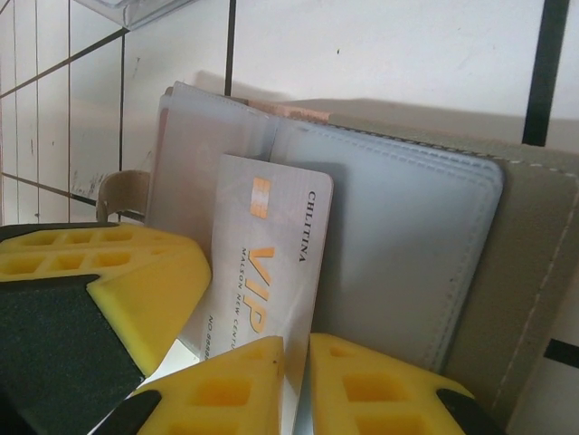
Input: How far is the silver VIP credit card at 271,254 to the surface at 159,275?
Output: 36mm.
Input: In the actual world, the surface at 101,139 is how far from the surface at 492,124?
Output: 222mm.
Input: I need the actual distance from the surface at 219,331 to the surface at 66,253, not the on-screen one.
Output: 54mm.
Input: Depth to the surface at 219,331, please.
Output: 122mm.
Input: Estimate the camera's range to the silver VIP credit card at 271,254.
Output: 100mm.
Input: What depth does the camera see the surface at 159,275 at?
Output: 108mm.
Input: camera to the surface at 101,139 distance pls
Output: 223mm.
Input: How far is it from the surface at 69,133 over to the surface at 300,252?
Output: 257mm.
